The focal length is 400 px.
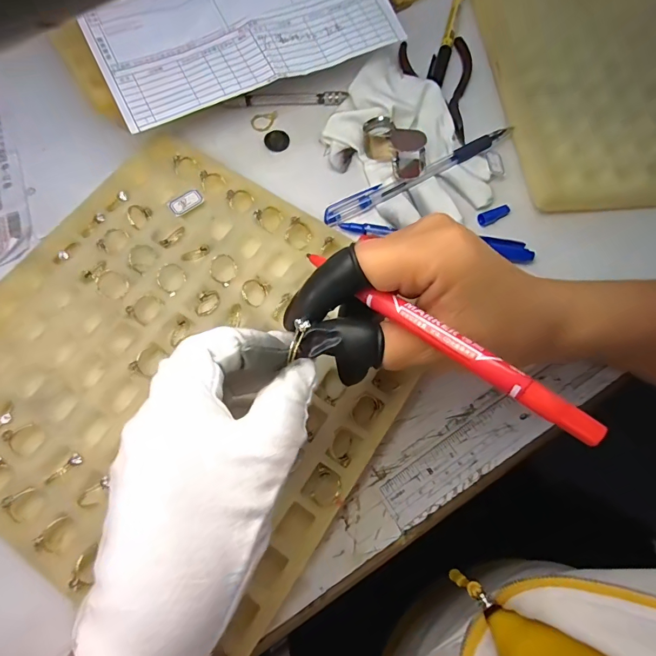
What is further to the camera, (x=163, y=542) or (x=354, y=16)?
(x=354, y=16)

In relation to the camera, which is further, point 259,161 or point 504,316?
point 259,161

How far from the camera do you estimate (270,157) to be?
320mm

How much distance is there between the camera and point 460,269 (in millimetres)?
150

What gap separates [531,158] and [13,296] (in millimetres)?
376

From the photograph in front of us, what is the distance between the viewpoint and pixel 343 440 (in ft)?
0.79

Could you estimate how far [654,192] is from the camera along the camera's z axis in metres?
0.29

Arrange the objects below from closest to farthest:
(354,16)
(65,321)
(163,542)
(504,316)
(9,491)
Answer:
(163,542) < (504,316) < (9,491) < (65,321) < (354,16)

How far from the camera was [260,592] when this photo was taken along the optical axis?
0.21 m

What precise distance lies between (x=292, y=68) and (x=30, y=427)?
0.933ft

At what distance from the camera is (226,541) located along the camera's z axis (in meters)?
0.13

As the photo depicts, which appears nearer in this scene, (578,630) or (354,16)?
(578,630)

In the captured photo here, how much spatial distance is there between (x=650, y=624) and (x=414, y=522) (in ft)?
0.35

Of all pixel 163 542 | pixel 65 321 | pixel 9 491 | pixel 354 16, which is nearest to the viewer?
pixel 163 542

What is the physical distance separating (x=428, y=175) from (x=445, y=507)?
0.23 m

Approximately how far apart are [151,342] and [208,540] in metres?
0.15

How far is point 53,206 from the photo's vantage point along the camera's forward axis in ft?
0.98

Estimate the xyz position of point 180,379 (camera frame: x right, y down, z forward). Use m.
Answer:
(-0.055, 0.019, 0.150)

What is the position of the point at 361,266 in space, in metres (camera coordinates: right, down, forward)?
(0.013, -0.024, 0.155)

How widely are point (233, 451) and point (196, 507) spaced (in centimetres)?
2.0

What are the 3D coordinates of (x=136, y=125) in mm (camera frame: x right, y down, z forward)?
(-123, -130, 257)

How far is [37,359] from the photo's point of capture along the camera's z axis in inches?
9.93

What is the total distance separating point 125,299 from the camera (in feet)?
0.85
